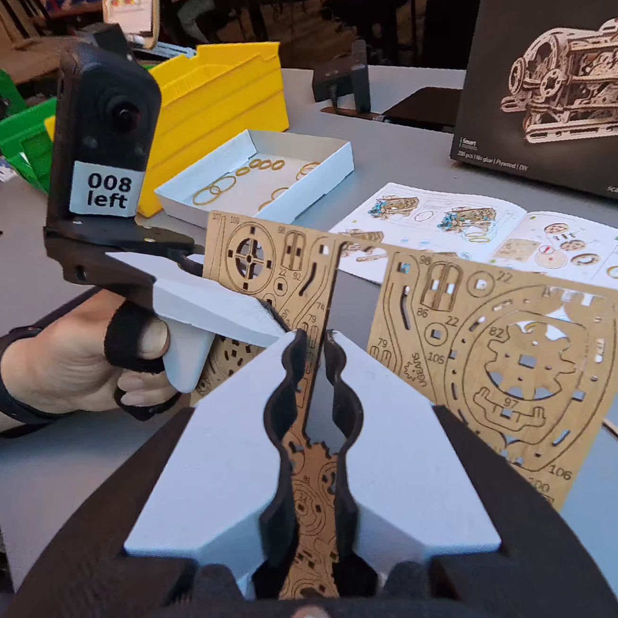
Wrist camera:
the white tray at column 305, row 201 / the instruction booklet at column 551, row 255 distance	251mm
the yellow bin at column 217, row 108 depth	544mm
depth gap the white tray at column 305, row 201 vs pixel column 142, row 502	378mm
sensor-to-dark kit box at column 599, row 59 distance	311mm
camera-to-instruction booklet at column 551, row 255 distance	300mm
excess range of pixel column 291, row 174 relative to pixel column 145, row 346	339mm
